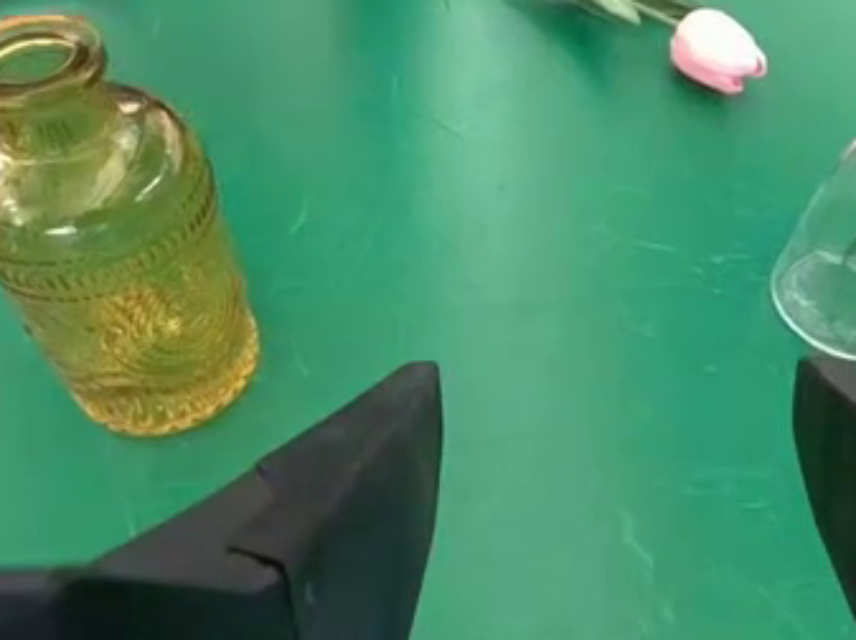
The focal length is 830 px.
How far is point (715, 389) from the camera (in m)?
0.294
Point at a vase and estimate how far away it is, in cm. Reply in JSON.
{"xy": [87, 206], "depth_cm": 20.4}
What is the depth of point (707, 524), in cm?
26.1
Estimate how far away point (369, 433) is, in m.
0.081
